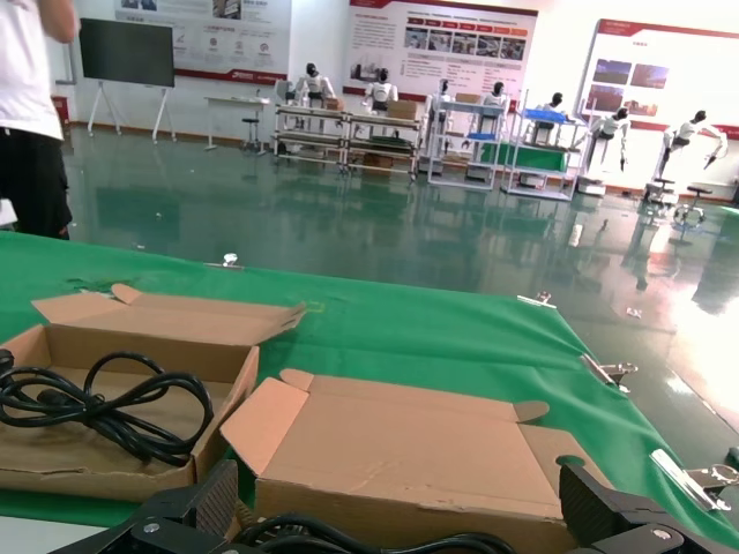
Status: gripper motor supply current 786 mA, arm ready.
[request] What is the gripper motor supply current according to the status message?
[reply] 786 mA
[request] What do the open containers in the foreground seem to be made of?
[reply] Cardboard
[request] Please tell me whether the lid at (404, 443) or pixel (696, 126) is farther from the camera. Use a full sentence.
[reply] Comparing pixel (696, 126) and the lid at (404, 443), the more distant object is pixel (696, 126).
[request] How far does the camera sit from pixel (557, 389)? Use a full sentence.
[reply] The estimated depth of pixel (557, 389) from the camera is 0.57 m.
[request] distance camera pixel (377, 181)
Use a full sentence.
[reply] Pixel (377, 181) lies at roughly 6.42 m from the camera.
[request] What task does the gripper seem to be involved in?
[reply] Packing or unpacking cables
[request] Guess how far pixel (619, 130) is from the lens. Use a full sentence.
[reply] Looking through the camera, pixel (619, 130) is about 6.36 m away.
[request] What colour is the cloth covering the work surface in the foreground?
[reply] Green
